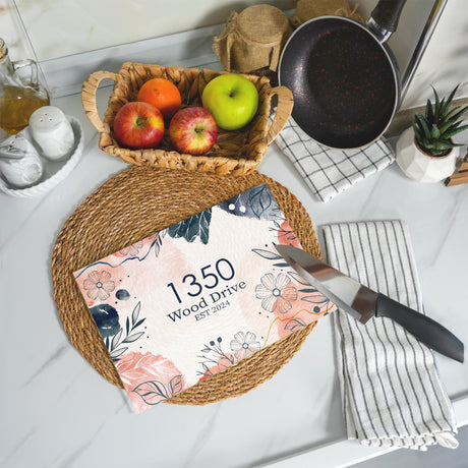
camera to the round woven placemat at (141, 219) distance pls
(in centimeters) 98.0 cm.
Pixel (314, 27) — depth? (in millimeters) 974 mm.
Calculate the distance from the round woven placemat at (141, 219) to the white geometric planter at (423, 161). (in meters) 0.440 m.
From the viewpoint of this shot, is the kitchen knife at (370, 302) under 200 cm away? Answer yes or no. Yes.
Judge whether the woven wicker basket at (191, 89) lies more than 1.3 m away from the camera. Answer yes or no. No.
